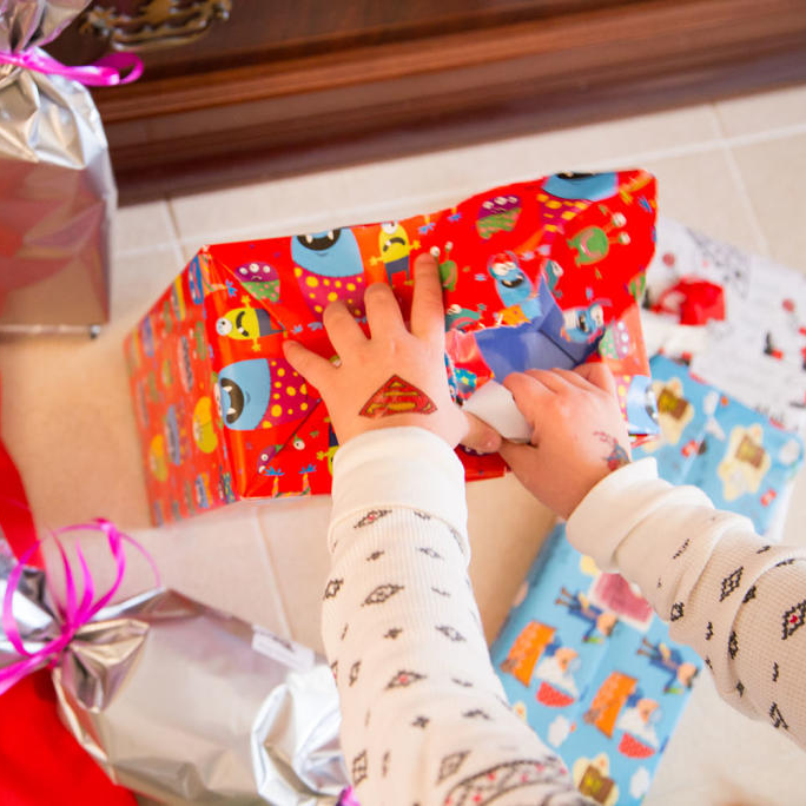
depth order the red wrapping paper with monsters at [285, 284] vs the knot of ribbon at [66, 609] - farther: The knot of ribbon.
point-to-point distance the red wrapping paper with monsters at [285, 284]–the knot of ribbon at [66, 609]: 0.282 metres.
